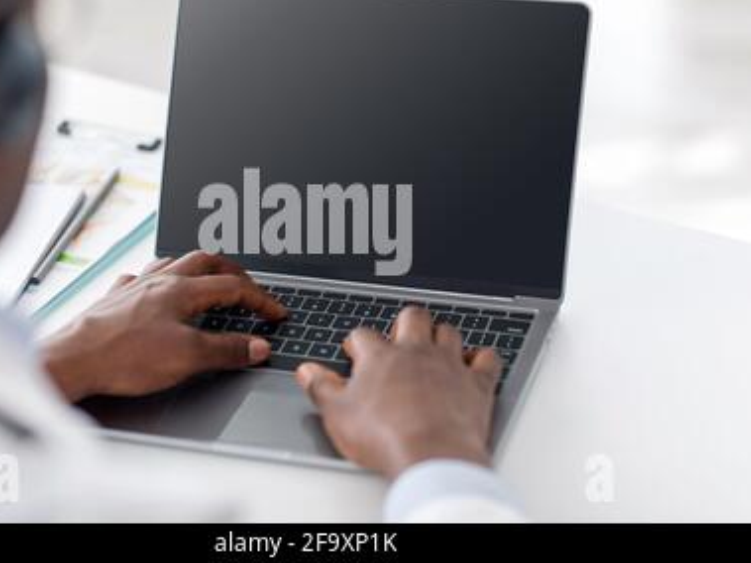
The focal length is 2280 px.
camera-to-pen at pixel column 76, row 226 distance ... 1.77 meters
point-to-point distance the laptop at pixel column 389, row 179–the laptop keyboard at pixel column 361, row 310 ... 0.10 meters
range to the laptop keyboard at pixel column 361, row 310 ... 1.65 meters
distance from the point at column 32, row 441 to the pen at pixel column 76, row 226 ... 0.65 meters
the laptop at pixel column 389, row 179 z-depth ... 1.68 meters
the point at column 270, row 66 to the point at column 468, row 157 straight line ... 0.17 meters
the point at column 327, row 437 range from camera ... 1.49 meters
